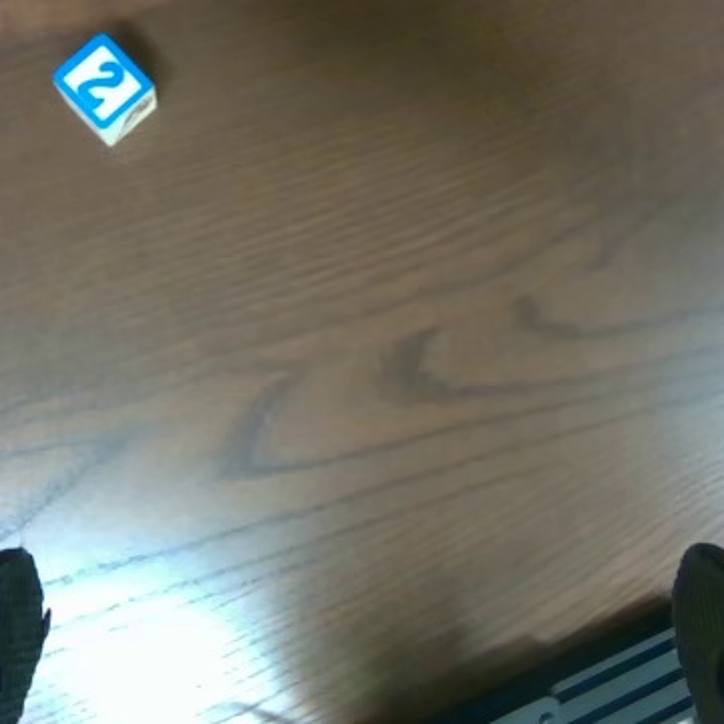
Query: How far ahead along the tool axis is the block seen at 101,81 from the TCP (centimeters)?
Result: It's 21.9cm.
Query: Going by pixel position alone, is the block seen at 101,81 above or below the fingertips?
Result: The block seen at 101,81 appears above the fingertips in the picture.
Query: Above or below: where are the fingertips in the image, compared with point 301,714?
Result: The fingertips appear above point 301,714 in the image.
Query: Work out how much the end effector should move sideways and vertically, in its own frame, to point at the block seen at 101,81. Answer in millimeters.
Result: To line the gripper up with the block seen at 101,81 in its own frame, it should move 103mm to the left and 64mm up.
